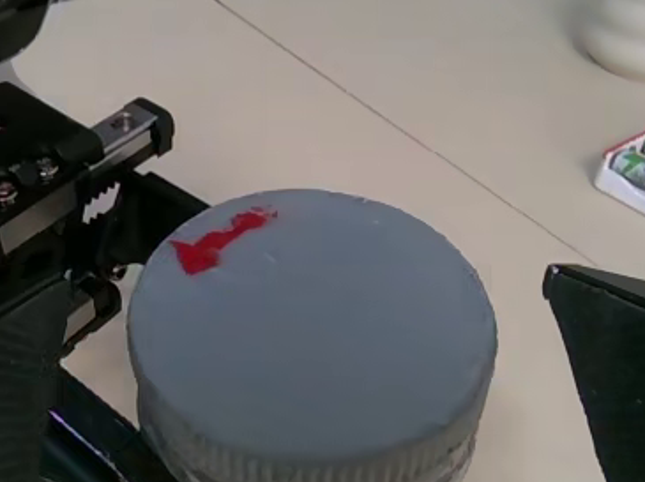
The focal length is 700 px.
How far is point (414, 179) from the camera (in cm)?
43.2
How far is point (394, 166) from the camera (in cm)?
44.3
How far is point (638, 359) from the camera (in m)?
0.08
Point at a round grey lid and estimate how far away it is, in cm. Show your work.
Location: (313, 332)
Endpoints: (129, 346), (495, 346)
Apparent size = 495 - 129 = 366 px
Actual size: about 4.8 cm
Distance = focal length * actual size / apparent size = 700 * 4.8 / 366 = 9.2 cm
